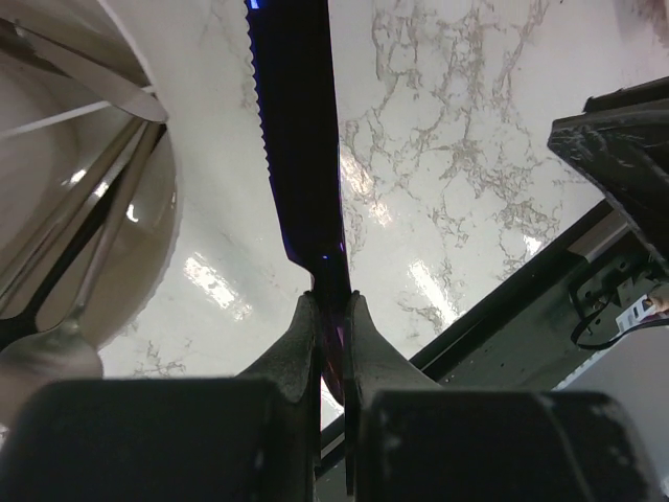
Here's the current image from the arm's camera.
The depth at pixel x=292, y=121 is 10.1 cm.
In this image, the depth of pixel x=279, y=149 is roughly 10.5 cm.
The distance from pixel x=292, y=121 to pixel x=522, y=138 is 23.0 cm.
The camera's distance to pixel x=390, y=443 comes out to 3.3 cm.
Depth-wise, of pixel x=522, y=138 and pixel x=293, y=146, the nearer is pixel x=293, y=146.
The z-distance from the camera to pixel x=433, y=146 is 26.0 cm.
